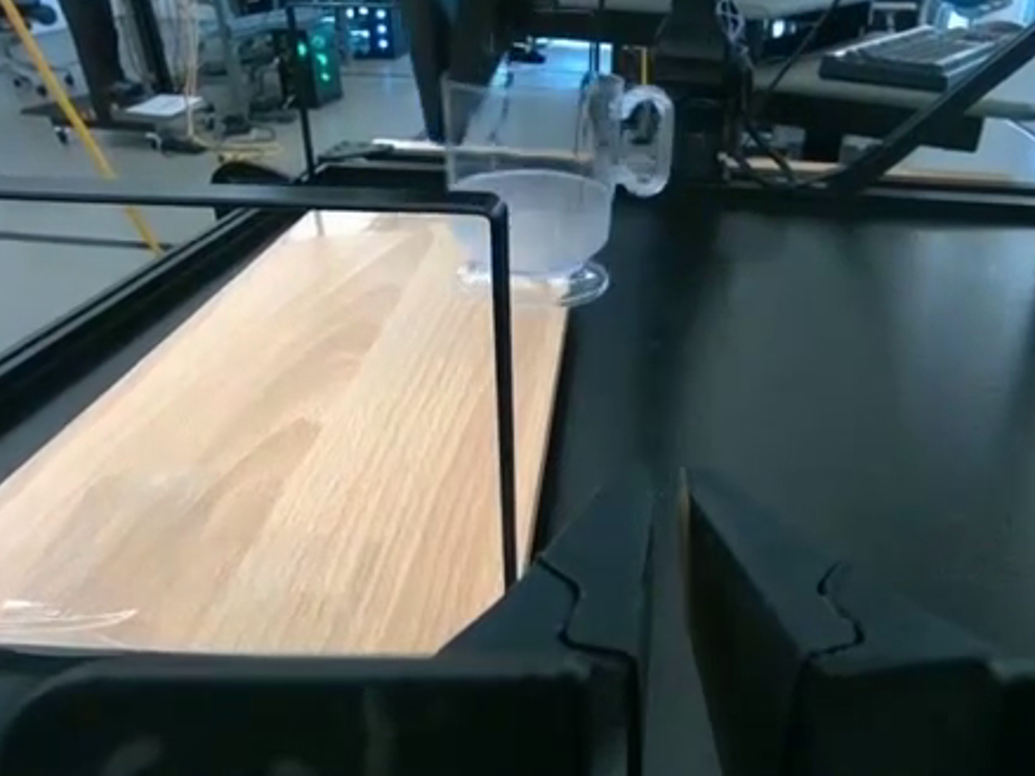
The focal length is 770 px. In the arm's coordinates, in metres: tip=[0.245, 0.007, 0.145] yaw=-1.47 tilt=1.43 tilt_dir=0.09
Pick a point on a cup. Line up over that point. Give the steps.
Cup: at (559, 140)
Going straight down, the gripper lands: below the picture
Error right in the picture ≈ -0.025 m
Error up in the picture ≈ 0.231 m
Picture right, in the arm's axes = (cos(yaw), sin(yaw)) = (cos(-1.47), sin(-1.47)) = (0.101, -0.995)
Picture up, in the arm's axes = (-sin(yaw), cos(yaw)) = (0.995, 0.101)
Move = error right × picture right + error up × picture up = -0.025 × (0.101, -0.995) + 0.231 × (0.995, 0.101) = (0.227, 0.048) m
Target = tip + move = (0.245, 0.007) + (0.227, 0.048) = (0.472, 0.055) m
Length of the move = √(0.227² + 0.048²) = 0.232 m
Lined up before the move (within 0.02 m)? 0.232 ≥ 0.02, so no
